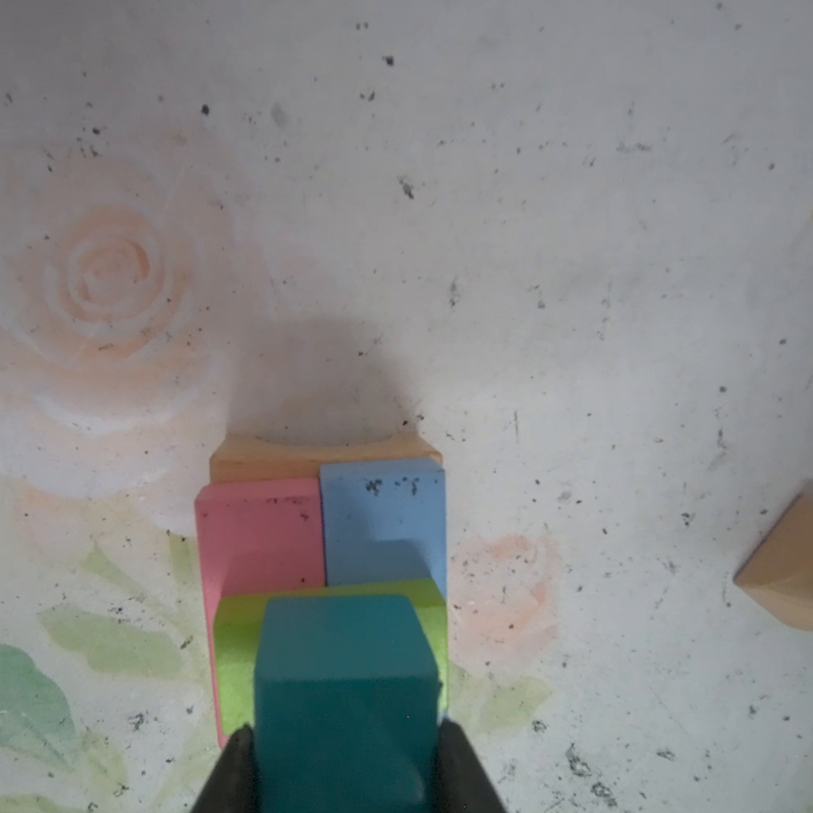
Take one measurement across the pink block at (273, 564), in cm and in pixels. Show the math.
Real size ≈ 2.8 cm
Endpoints: (201, 570), (324, 561)
Apparent size = √((324 − 201)² + (570 − 561)²) = 123 px
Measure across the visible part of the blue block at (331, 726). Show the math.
Real size ≈ 2.8 cm
Endpoints: (254, 728), (437, 725)
Apparent size = √((437 − 254)² + (728 − 725)²) = 183 px
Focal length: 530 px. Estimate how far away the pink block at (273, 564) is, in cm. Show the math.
Distance from the camera = focal length × real size / apparent size = 530 × 2.8 / 123 = 12.1 cm
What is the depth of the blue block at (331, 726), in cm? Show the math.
Distance from the camera = focal length × real size / apparent size = 530 × 2.8 / 183 = 8.1 cm
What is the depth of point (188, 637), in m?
0.173
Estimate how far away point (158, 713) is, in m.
0.177
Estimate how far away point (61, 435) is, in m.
0.158
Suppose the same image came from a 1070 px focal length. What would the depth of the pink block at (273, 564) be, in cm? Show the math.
Distance from the camera = focal length × real size / apparent size = 1070 × 2.8 / 123 = 24.4 cm
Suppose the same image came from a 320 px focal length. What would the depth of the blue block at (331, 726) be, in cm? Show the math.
Distance from the camera = focal length × real size / apparent size = 320 × 2.8 / 183 = 4.9 cm
